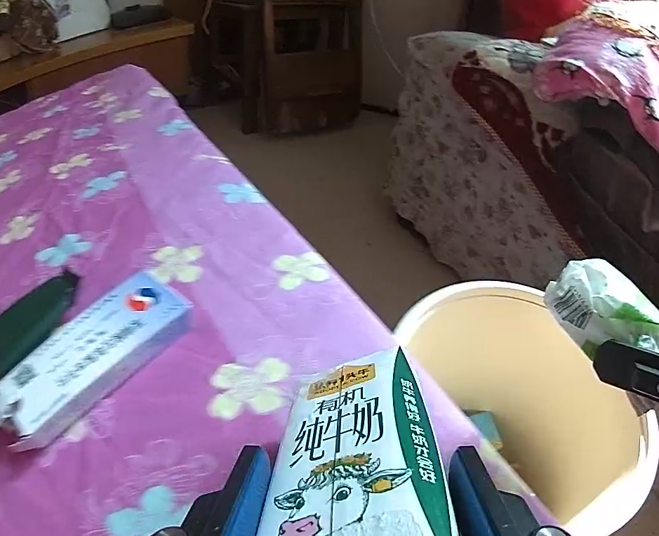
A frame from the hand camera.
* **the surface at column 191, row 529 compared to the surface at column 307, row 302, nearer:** the surface at column 191, row 529
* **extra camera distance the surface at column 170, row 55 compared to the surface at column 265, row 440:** 1041 mm
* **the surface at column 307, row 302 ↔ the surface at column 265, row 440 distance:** 90 mm
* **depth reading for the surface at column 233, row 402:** 197 mm
